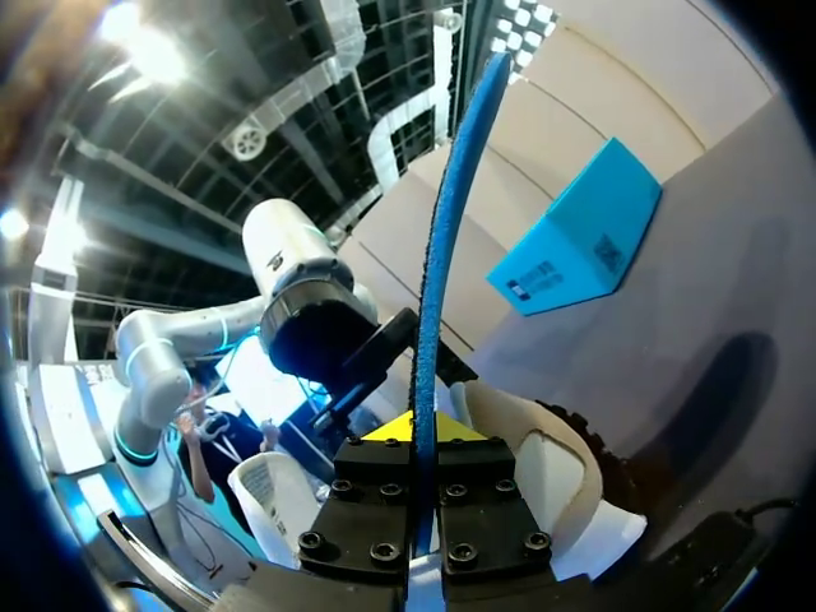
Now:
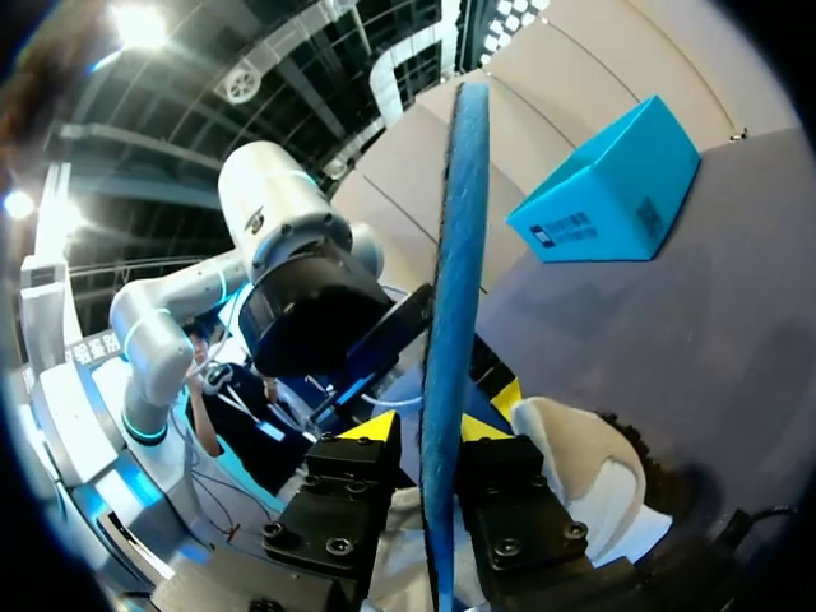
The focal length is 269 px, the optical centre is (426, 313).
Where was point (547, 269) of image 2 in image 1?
[527, 322]
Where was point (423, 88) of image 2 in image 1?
[418, 155]
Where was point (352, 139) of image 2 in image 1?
[351, 206]
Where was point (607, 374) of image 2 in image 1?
[570, 399]
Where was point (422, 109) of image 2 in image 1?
[416, 177]
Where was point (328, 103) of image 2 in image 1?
[328, 169]
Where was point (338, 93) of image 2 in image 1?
[338, 159]
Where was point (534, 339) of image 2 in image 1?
[510, 383]
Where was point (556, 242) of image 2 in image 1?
[530, 294]
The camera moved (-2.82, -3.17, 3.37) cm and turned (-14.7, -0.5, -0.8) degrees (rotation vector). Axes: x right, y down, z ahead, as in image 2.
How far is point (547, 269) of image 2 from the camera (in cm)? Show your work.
Same point in image 1: (527, 322)
Lens distortion: too large to triangulate
Depth: about 54.8 cm
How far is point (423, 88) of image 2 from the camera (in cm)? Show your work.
Same point in image 1: (418, 155)
Lens distortion: too large to triangulate
Depth: about 413.0 cm
